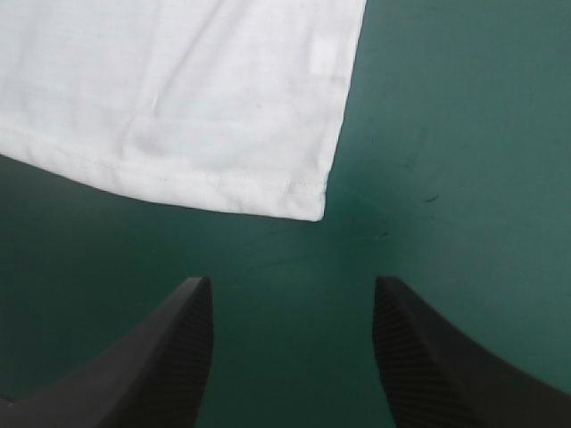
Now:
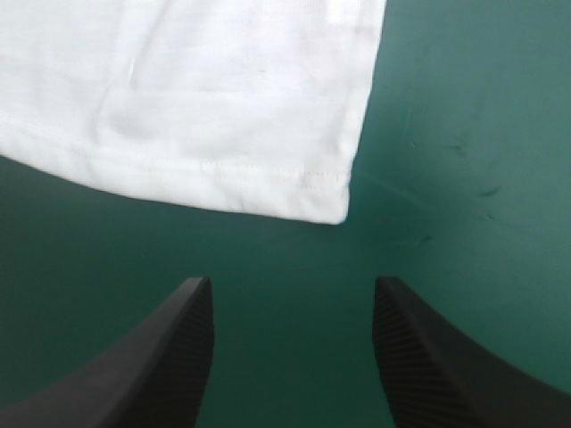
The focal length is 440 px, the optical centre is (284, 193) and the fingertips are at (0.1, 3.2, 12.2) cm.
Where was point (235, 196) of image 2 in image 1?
[234, 200]
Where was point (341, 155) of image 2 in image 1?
[319, 170]
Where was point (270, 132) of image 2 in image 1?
[264, 152]
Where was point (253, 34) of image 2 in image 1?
[253, 79]
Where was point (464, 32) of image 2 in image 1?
[411, 82]
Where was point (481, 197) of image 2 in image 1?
[425, 203]
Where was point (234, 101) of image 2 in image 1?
[237, 127]
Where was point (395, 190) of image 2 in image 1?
[360, 196]
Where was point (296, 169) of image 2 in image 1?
[284, 180]
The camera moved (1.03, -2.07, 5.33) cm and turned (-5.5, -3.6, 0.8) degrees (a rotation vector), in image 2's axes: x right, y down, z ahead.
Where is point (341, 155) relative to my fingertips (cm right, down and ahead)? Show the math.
Match in image 1: (319, 170)
Lens distortion: small
With the camera's turn undone = (319, 170) rotated by (5.5, 3.6, -0.8) degrees = (347, 126)
Disparity in y = 126 − 155 = -29 px
Pixels from centre = 126 − 193 = -67 px
Depth = (focal length × move down − pixels from centre × move ahead) ÷ disparity = (440 × (-2.07) − (-67) × 5.33) ÷ (-29) = (-910.8 − (-357.11)) ÷ (-29) = -553.69 ÷ (-29) = 19.1 cm
Right of the camera = (x − centre x) × depth ÷ focal length = (341 − 284) × 19.1 ÷ 440 = 2.5 cm
Down from the camera = (y − centre y) × depth ÷ focal length = (155 − 193) × 19.1 ÷ 440 = -1.6 cm
Offset = (right, down, depth) − fingertips = (2.5, -1.6, 19.1) − (0.1, 3.2, 12.2) = (2.4, -4.8, 6.9) cm
If I closed now, would that point be between the fingertips? no
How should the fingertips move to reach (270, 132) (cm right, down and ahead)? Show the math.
Match in image 1: (264, 152)
Lens distortion: small
With the camera's turn undone = (264, 152) rotated by (5.5, 3.6, -0.8) degrees = (291, 109)
Disparity in y = 109 − 132 = -23 px
Pixels from centre = 109 − 193 = -84 px
Depth = (focal length × move down − pixels from centre × move ahead) ÷ disparity = (440 × (-2.07) − (-84) × 5.33) ÷ (-23) = (-910.8 − (-447.72)) ÷ (-23) = -463.08 ÷ (-23) = 20.1 cm
Right of the camera = (x − centre x) × depth ÷ focal length = (270 − 284) × 20.1 ÷ 440 = -0.6 cm
Down from the camera = (y − centre y) × depth ÷ focal length = (132 − 193) × 20.1 ÷ 440 = -2.8 cm
Offset = (right, down, depth) − fingertips = (-0.6, -2.8, 20.1) − (0.1, 3.2, 12.2) = (-0.7, -6.0, 7.9) cm
If I closed now, would that point be between the fingertips? no
